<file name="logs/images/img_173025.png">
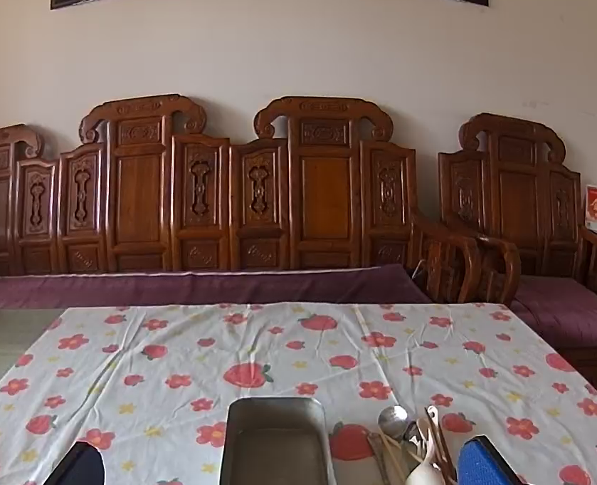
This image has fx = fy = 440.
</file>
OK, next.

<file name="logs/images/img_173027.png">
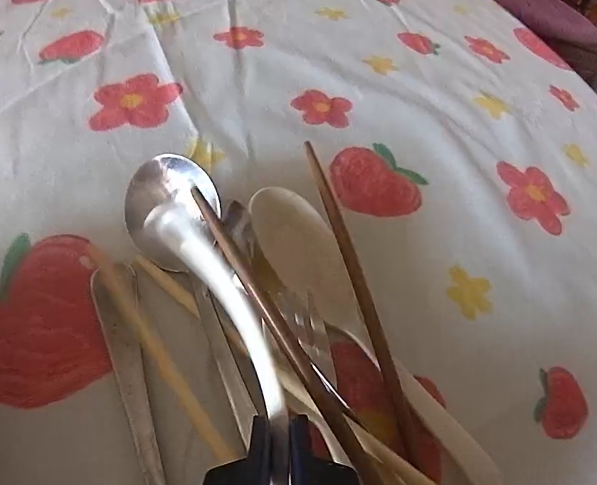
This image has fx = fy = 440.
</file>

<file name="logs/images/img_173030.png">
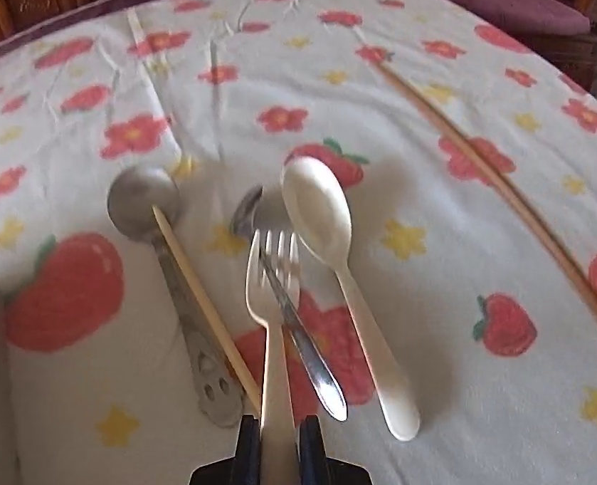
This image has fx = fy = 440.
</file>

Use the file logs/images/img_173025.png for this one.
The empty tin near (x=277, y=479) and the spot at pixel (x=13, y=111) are 1868 mm apart.
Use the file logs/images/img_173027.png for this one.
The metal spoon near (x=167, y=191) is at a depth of 173 mm.
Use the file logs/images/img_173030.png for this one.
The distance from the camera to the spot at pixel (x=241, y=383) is 182 mm.
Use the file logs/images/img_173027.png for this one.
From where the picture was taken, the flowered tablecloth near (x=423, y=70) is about 299 mm away.
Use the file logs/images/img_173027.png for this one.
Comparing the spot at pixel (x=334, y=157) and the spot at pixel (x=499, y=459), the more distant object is the spot at pixel (x=334, y=157).
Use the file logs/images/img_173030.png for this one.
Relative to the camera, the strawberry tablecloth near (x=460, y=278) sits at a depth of 217 mm.
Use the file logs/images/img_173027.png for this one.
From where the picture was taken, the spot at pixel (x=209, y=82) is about 253 mm away.
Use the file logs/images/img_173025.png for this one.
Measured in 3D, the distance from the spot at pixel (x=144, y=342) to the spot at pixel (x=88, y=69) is 1328 mm.
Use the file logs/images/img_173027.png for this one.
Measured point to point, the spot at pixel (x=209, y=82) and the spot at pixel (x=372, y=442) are 218 mm apart.
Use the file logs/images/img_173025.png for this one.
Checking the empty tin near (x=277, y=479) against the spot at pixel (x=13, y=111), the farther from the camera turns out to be the spot at pixel (x=13, y=111).
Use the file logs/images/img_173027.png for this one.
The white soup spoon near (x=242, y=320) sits 143 mm from the camera.
